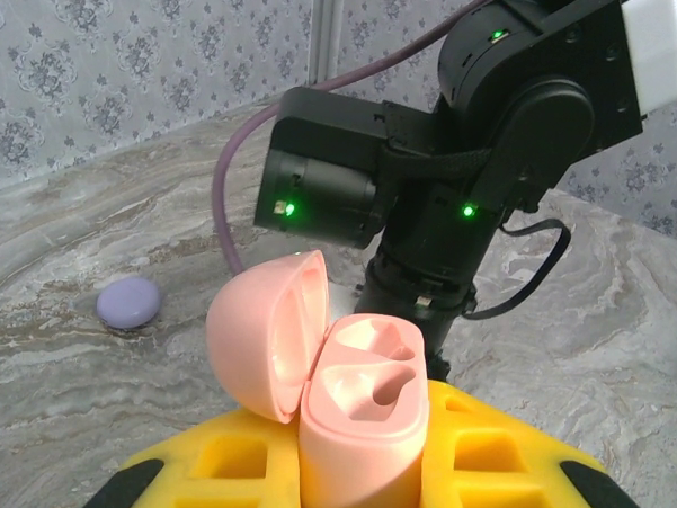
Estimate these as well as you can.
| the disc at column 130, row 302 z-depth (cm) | 37.2 |
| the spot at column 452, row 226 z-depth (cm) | 20.5 |
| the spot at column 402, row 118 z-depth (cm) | 20.2 |
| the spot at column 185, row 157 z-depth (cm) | 58.0 |
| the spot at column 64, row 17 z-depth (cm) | 48.1 |
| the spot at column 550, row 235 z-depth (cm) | 54.1 |
